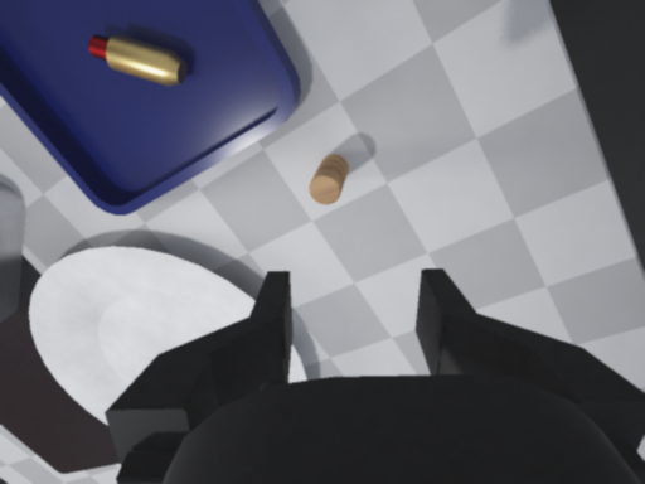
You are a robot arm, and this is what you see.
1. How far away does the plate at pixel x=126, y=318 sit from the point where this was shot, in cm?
Roughly 35.8 centimetres.
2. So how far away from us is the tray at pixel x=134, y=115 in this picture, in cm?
Depth: 26.2 centimetres.
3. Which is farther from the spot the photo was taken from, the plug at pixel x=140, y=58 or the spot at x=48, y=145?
That would be the spot at x=48, y=145.
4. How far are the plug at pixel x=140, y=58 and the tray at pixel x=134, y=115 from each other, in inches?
1.9 inches
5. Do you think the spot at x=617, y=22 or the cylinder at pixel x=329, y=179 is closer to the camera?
It's the cylinder at pixel x=329, y=179.
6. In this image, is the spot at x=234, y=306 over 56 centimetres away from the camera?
No.
